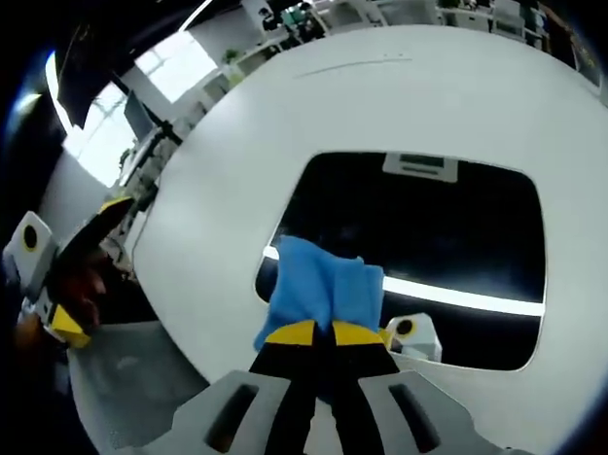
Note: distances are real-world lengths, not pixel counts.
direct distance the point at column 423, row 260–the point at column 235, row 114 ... 52 centimetres
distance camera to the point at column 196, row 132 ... 58 centimetres
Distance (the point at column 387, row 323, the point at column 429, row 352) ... 3 centimetres
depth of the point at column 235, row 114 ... 45 centimetres
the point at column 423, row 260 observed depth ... 12 centimetres
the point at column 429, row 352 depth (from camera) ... 9 centimetres
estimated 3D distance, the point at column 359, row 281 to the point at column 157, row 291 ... 31 centimetres
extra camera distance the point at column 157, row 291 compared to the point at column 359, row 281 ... 14 centimetres
